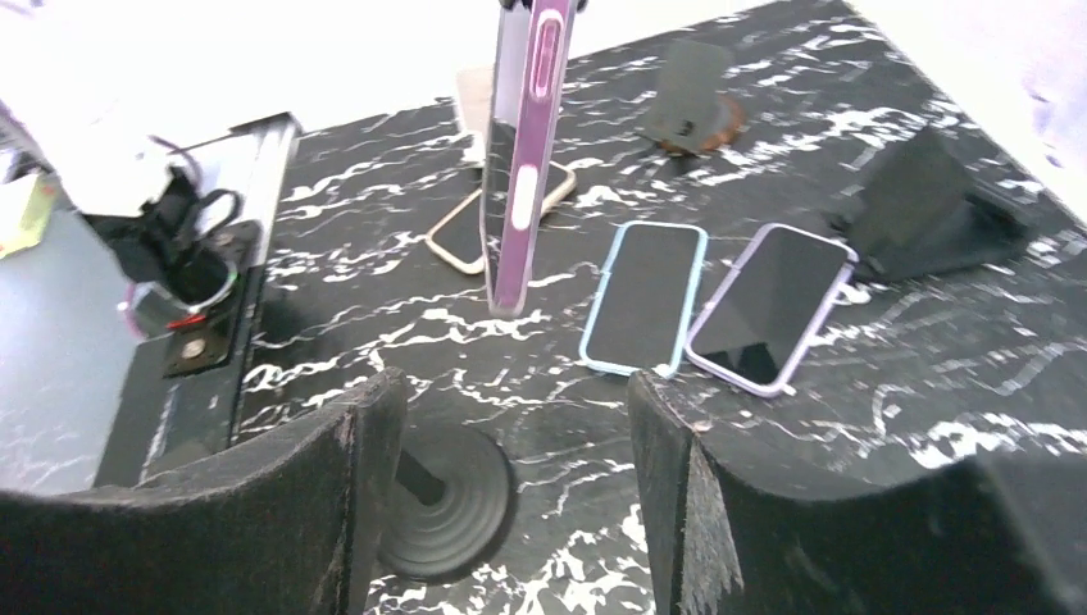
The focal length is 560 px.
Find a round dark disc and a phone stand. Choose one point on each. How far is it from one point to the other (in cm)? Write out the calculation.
Round dark disc: at (442, 532), depth ≈ 37.5 cm
Phone stand: at (933, 224), depth ≈ 37.6 cm
Gap across the image ≈ 39.5 cm
Depth gap = 37.6 - 37.5 = 0.1 cm
Total distance = √(gap across the image² + depth gap²) = √(39.5² + 0.1²) = 39.5 cm
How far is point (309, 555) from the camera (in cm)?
8.5
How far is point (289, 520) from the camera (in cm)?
7.7
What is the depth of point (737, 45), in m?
0.647
